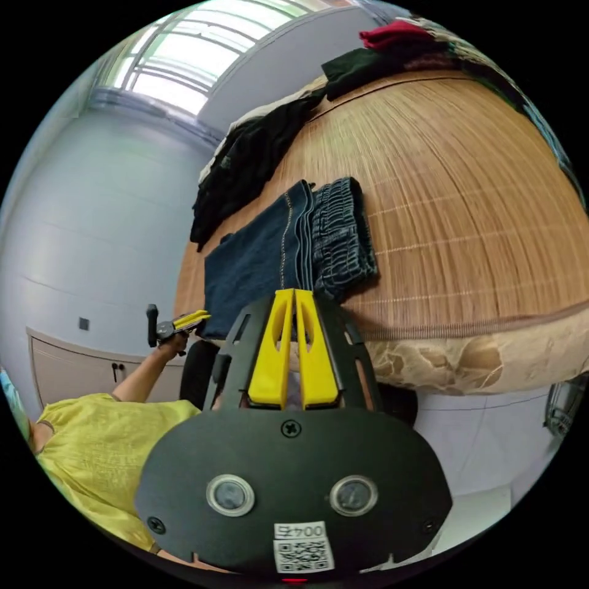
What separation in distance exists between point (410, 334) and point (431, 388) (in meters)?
0.073

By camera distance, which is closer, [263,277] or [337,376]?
[337,376]

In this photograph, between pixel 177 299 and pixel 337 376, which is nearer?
pixel 337 376

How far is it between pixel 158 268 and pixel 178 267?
0.200m

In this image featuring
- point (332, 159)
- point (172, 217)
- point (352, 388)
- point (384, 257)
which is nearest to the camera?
point (352, 388)

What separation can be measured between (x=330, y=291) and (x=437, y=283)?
0.128m

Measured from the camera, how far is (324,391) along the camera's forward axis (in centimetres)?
6.1

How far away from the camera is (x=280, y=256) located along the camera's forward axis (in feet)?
1.010

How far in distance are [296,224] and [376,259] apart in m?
0.132

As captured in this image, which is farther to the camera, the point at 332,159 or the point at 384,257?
the point at 332,159

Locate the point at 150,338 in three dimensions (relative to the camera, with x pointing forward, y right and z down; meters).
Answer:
(0.385, -0.408, 0.114)

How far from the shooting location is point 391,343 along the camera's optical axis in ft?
0.558

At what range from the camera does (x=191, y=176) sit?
1.455 m

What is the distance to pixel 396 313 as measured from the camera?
172 millimetres

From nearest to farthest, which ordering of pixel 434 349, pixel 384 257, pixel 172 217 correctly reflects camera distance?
pixel 434 349 → pixel 384 257 → pixel 172 217

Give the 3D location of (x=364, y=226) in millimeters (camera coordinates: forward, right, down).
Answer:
(213, 101, -100)

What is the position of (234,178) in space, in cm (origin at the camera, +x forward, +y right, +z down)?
(48.6, -19.9, -41.4)

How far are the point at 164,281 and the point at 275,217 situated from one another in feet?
4.963

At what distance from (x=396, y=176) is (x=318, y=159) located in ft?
0.731

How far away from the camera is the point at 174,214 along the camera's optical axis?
53.85 inches

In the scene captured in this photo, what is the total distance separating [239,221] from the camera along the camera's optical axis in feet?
1.742

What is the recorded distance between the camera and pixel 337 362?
7.1 centimetres

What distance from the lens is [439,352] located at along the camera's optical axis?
133 mm
